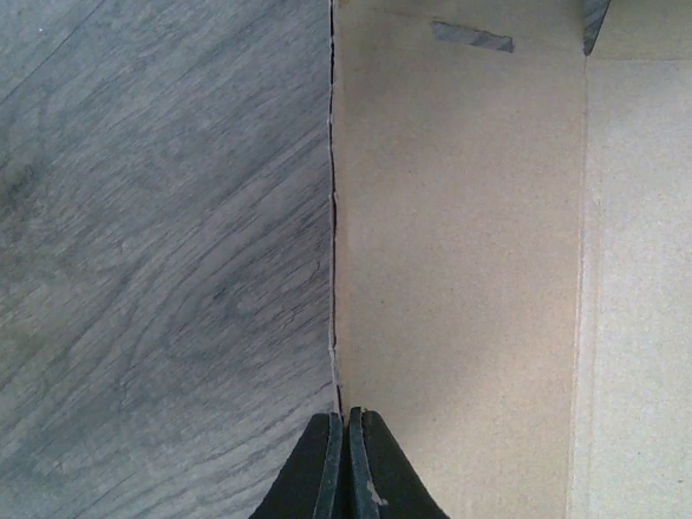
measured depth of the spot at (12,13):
10.7 in.
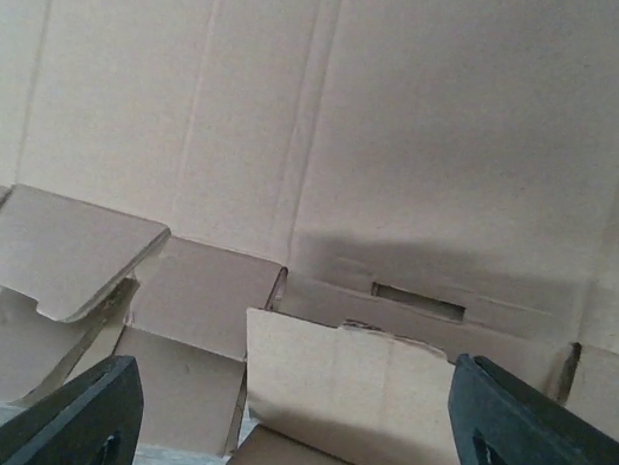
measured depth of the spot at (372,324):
6.0 in.
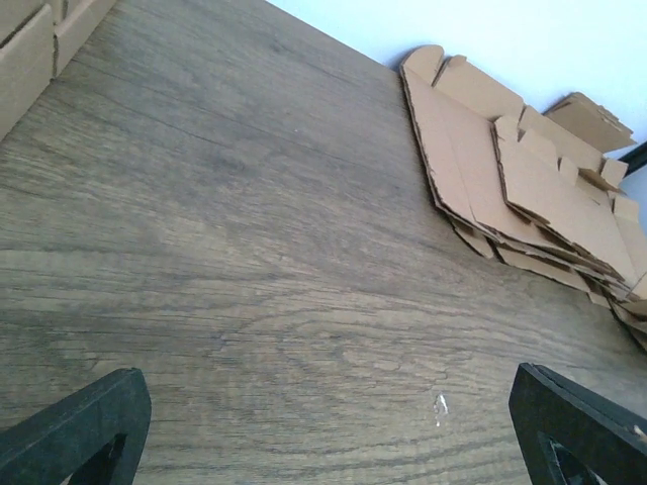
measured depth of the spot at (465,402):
11.3 in.
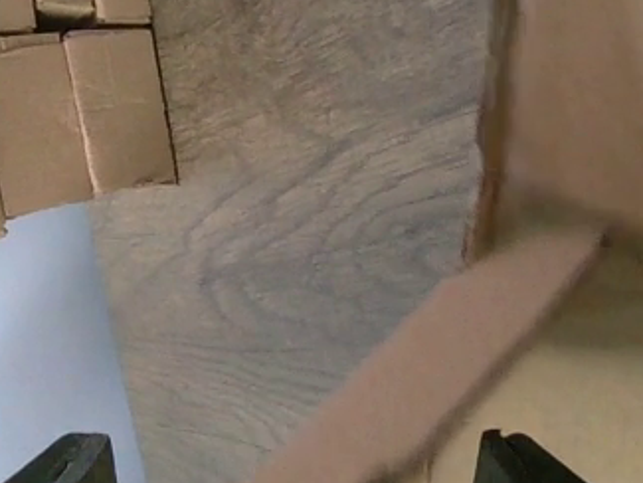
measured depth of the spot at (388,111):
11.5 in.
